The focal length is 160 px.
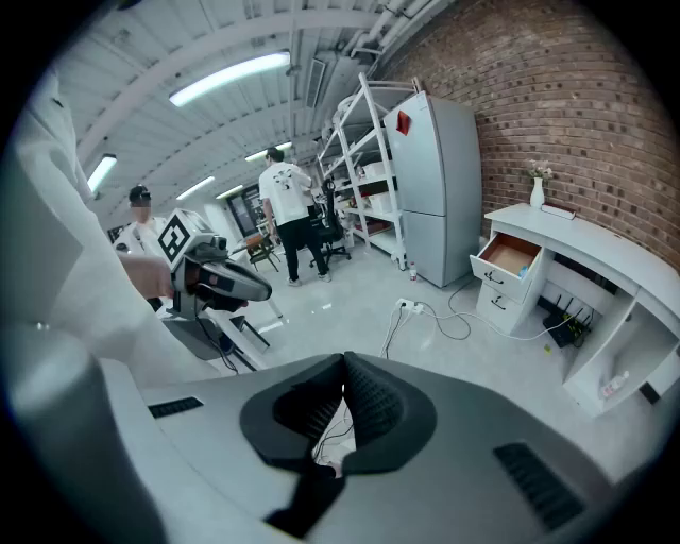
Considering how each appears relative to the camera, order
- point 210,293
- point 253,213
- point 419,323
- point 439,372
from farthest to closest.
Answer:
point 253,213 > point 419,323 > point 439,372 > point 210,293

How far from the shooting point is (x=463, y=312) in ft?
3.716

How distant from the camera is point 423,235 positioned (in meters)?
1.371

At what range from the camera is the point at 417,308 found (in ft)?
4.350

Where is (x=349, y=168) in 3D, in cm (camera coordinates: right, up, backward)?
(8.1, 156.6, -215.0)

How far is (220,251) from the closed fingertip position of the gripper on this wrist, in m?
0.229

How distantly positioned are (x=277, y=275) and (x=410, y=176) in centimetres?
248.7

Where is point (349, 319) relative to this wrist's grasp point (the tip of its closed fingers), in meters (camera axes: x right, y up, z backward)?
(0.058, -0.375, -1.364)

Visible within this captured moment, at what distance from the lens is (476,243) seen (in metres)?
1.361

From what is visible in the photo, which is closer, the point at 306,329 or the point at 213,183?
the point at 306,329

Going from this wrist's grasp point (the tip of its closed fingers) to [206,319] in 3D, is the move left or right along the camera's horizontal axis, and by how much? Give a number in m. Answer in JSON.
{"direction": "left", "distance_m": 0.789}

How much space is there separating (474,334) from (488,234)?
1045mm

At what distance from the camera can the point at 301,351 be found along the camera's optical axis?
1.286 metres

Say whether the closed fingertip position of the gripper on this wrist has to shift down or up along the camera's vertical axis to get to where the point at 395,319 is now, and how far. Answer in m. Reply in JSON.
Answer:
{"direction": "down", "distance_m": 0.339}

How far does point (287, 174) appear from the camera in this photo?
5.256ft

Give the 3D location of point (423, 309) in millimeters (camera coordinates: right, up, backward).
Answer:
(698, -317, -1309)

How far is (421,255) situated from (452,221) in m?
0.474

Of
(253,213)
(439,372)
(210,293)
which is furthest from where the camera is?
(253,213)

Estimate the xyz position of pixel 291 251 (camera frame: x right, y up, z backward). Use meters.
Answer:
(-0.677, 0.290, -2.034)

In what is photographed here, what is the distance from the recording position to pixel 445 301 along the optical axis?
1303 millimetres

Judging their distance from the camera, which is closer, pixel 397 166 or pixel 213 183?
pixel 397 166

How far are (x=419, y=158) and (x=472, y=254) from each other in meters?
1.081

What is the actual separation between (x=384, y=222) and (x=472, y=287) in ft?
5.920

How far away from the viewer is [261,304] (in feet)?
6.878

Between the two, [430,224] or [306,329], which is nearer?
[430,224]

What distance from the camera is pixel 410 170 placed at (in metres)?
1.158

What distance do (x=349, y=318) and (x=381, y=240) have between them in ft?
4.379
